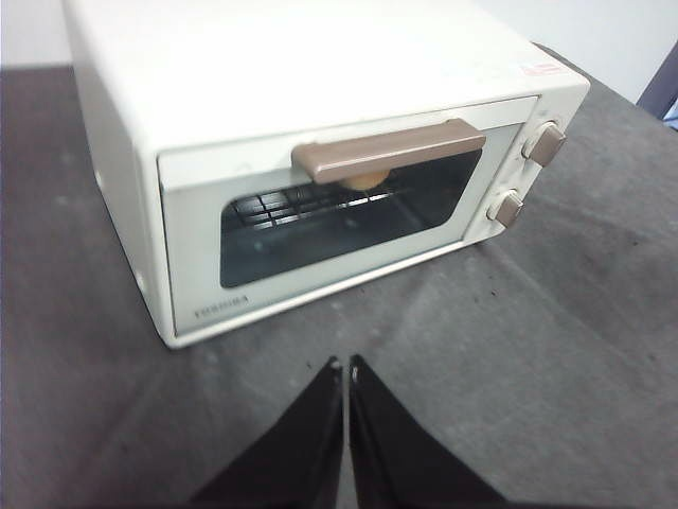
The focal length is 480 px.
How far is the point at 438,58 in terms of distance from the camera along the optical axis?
0.361 m

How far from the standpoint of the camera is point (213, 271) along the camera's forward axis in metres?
0.322

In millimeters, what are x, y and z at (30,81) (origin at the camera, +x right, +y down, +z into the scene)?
(-394, -217, 600)

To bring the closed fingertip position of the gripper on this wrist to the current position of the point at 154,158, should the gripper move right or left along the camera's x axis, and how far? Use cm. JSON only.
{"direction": "left", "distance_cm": 9.4}

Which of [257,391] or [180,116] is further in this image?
[257,391]

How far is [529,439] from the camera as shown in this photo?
0.395 meters

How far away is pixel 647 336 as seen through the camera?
50.6cm

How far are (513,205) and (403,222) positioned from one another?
0.106 metres

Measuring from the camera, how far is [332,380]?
104mm

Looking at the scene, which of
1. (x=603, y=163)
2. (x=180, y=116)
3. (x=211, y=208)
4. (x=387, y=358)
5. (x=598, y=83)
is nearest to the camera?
(x=180, y=116)

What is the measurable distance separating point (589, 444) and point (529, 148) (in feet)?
0.835

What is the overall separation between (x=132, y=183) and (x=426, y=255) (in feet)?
0.948

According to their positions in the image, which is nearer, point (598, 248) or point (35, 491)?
point (35, 491)

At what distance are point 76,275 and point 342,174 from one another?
0.921ft

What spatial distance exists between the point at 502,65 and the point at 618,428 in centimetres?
32.2

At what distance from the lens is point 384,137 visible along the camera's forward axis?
298 mm

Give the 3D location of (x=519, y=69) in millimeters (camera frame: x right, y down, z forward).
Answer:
(134, -145, 377)

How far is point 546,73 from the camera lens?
0.384 m

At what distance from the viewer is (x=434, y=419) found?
1.281ft

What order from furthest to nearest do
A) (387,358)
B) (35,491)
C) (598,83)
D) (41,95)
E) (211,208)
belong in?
(598,83)
(41,95)
(387,358)
(35,491)
(211,208)

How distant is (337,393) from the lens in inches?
3.92

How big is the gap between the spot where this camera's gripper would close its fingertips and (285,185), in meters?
0.180

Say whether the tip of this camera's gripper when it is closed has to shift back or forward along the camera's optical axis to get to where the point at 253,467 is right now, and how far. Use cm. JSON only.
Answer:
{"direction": "back", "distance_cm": 6.0}

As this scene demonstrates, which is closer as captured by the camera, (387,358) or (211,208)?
(211,208)

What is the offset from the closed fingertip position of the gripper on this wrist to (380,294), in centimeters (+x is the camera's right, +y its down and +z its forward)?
(3.3, 1.2, 34.0)

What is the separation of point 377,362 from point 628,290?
1.074 ft

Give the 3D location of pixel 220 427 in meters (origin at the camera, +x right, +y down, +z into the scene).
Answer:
(-0.092, 0.126, 0.351)
